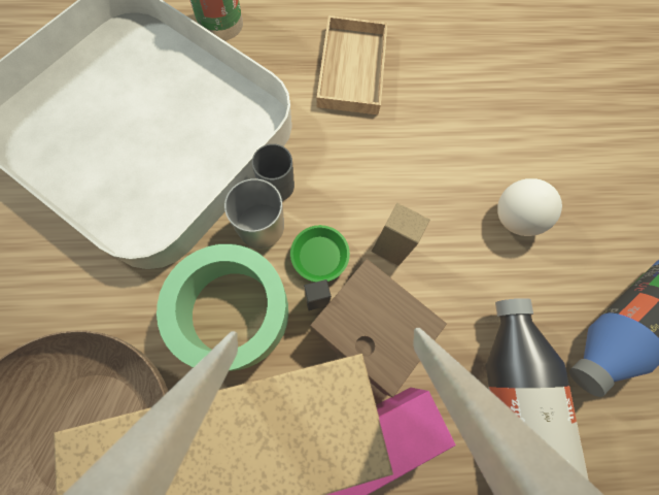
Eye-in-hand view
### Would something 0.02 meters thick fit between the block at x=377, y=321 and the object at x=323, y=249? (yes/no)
no

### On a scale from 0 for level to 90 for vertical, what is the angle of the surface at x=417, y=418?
0 degrees

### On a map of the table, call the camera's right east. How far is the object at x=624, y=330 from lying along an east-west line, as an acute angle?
38 degrees

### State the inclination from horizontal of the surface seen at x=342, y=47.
0 degrees

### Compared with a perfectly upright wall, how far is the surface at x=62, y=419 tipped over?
90 degrees

